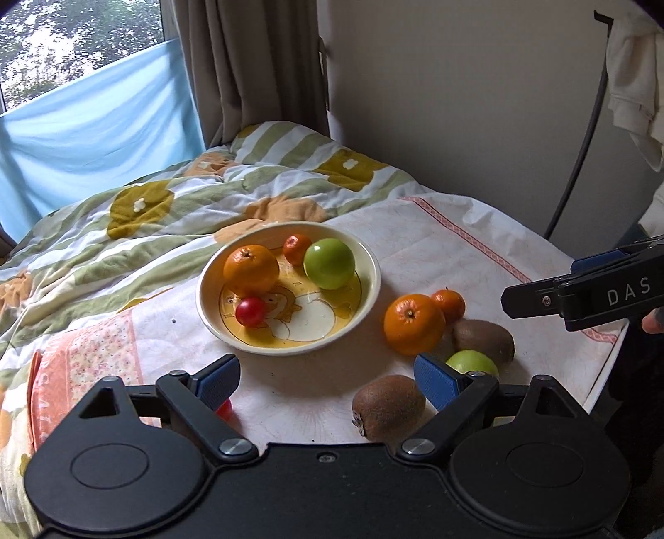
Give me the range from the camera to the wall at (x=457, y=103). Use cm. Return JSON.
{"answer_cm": 79.4}
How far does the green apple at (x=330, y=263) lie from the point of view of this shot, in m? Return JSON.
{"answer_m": 0.323}
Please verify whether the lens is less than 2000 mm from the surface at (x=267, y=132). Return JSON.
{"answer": true}
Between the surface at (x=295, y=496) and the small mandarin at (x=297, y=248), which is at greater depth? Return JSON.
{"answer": "small mandarin at (x=297, y=248)"}
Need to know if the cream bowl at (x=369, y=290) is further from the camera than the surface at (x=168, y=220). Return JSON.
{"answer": false}
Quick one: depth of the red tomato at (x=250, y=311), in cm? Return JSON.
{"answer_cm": 30.6}
